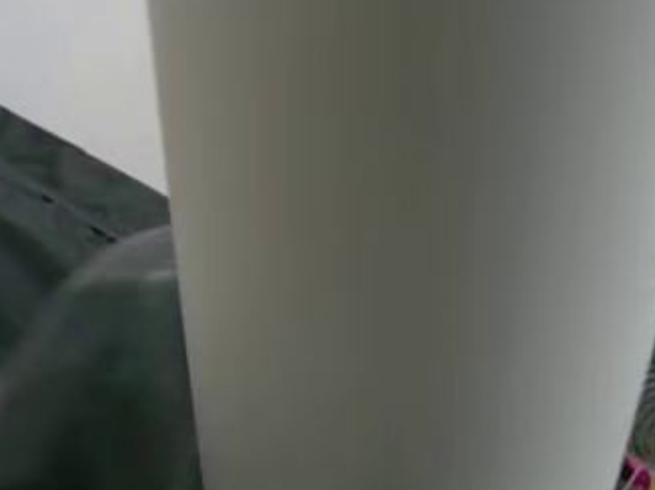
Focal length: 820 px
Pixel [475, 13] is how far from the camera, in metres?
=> 0.049 metres
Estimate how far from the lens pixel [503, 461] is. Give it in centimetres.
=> 6.1 centimetres
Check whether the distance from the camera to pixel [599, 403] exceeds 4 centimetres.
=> yes
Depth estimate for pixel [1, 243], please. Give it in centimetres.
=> 52.7 centimetres
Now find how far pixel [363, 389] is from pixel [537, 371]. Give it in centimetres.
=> 1.2 centimetres
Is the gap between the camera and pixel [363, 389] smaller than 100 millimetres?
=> yes
